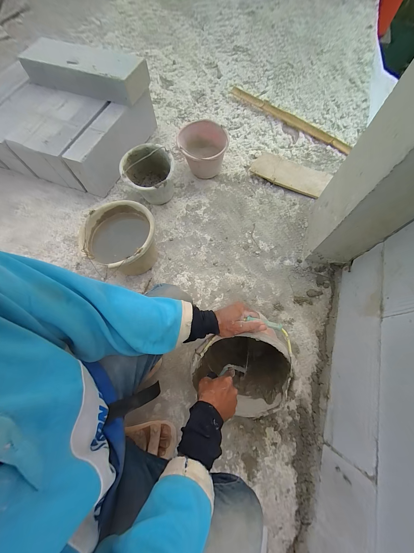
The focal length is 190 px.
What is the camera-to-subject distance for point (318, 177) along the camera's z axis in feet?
3.13

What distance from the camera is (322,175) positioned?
3.153ft

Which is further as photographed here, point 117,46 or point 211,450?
point 117,46

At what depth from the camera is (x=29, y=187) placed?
3.322 feet

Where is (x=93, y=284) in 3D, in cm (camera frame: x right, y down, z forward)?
(-20.6, 1.4, 35.0)

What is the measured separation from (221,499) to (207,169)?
1098 mm

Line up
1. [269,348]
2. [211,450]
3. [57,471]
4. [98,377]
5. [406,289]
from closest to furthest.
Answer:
[57,471]
[211,450]
[98,377]
[406,289]
[269,348]

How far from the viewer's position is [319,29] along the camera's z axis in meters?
1.62

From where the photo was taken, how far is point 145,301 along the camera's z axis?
1.365 ft

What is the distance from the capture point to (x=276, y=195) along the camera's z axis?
955 millimetres

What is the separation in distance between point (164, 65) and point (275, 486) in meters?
2.47

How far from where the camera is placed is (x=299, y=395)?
641mm

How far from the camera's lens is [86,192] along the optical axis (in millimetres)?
988

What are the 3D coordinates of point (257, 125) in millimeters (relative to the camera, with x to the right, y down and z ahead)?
(300, -900, 1158)

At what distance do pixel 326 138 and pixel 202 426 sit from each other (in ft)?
4.81

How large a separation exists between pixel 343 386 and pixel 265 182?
90.7 centimetres

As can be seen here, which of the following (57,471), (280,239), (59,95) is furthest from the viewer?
(59,95)

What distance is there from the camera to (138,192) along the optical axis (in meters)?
0.98

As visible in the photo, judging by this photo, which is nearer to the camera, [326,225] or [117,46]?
[326,225]

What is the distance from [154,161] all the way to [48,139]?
1.513 ft

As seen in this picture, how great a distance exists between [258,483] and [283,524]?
10.5 centimetres

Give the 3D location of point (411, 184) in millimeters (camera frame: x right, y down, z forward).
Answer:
(460, -208, 436)
